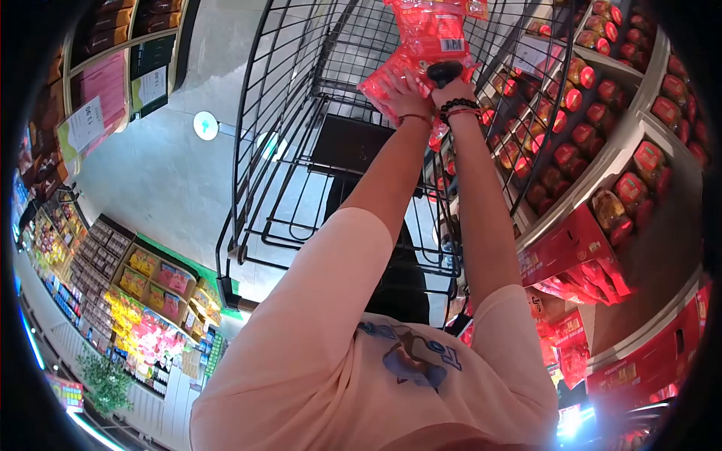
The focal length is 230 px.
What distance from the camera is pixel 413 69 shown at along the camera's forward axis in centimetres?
41.8

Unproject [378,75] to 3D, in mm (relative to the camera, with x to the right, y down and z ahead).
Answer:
(25, -332, 437)

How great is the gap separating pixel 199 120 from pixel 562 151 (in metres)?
1.59

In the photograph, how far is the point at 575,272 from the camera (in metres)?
0.29

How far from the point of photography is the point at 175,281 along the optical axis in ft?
6.46

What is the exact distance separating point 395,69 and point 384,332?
495mm

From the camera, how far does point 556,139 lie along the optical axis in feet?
1.39

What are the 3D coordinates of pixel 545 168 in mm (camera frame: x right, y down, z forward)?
(478, -152, 470)

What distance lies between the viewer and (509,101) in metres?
0.66

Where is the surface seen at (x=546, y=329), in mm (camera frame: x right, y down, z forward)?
(445, 259, 398)

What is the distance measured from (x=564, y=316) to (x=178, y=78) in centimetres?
181.9

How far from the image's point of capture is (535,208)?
0.50m

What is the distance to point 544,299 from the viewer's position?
19.05 inches

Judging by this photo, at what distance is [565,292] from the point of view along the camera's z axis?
0.968 ft

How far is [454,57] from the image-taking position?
39.3cm
